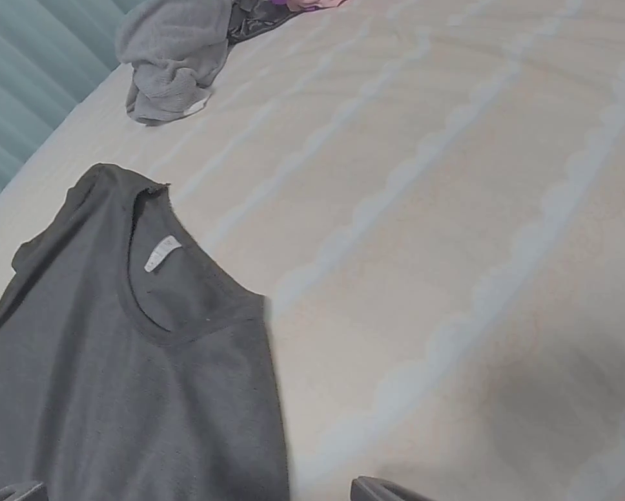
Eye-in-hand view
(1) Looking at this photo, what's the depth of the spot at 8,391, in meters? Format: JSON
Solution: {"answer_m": 0.203}
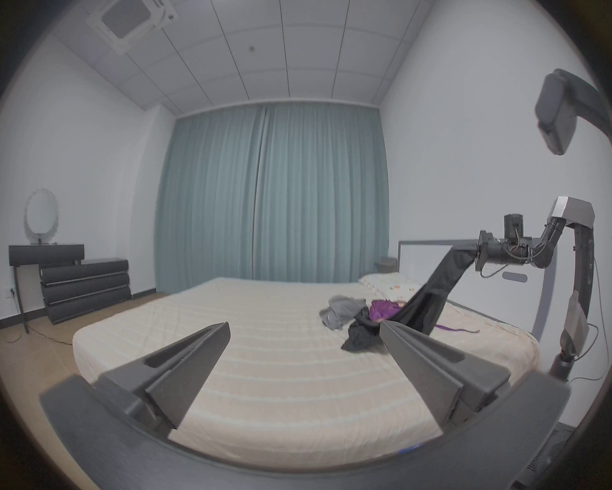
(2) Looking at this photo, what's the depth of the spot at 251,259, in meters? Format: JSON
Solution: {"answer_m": 1.953}
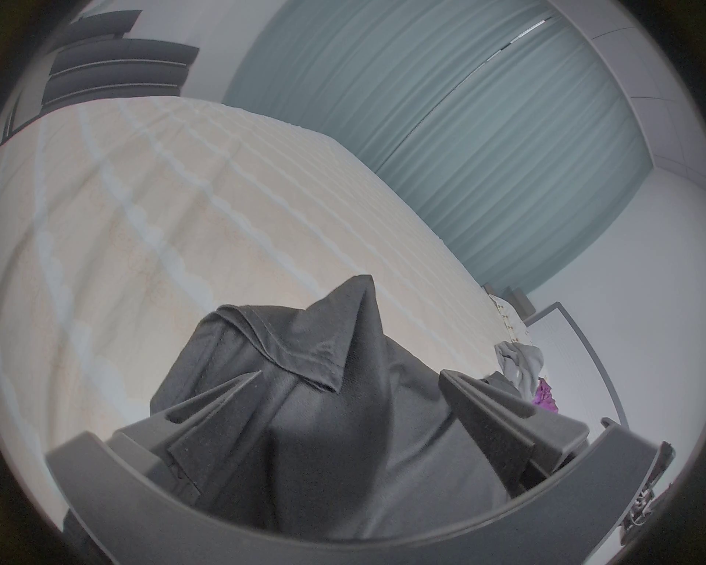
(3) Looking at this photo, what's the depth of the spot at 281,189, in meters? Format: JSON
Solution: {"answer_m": 0.237}
